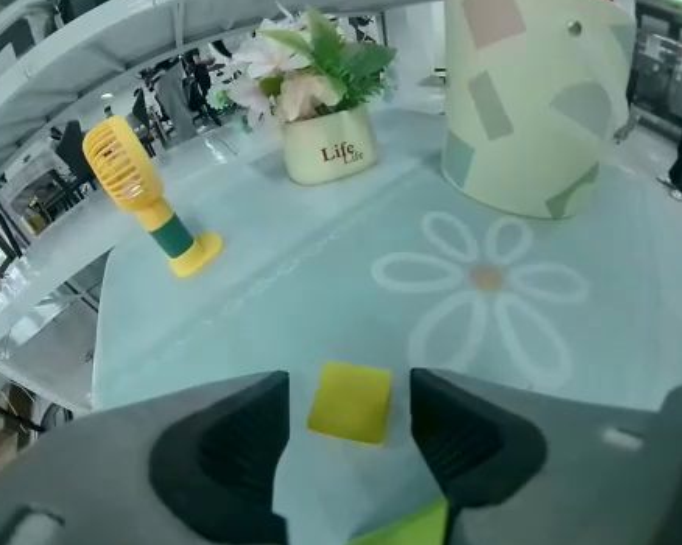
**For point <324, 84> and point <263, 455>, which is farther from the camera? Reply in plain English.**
Point <324, 84>, by depth.

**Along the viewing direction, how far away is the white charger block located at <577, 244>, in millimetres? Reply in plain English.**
I can't answer that: there isn't a white charger block in the photo.

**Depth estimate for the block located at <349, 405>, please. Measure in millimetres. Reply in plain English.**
The camera is 89 millimetres from the block located at <349, 405>.

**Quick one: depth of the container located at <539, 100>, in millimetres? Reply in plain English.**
The container located at <539, 100> sits about 109 millimetres away.

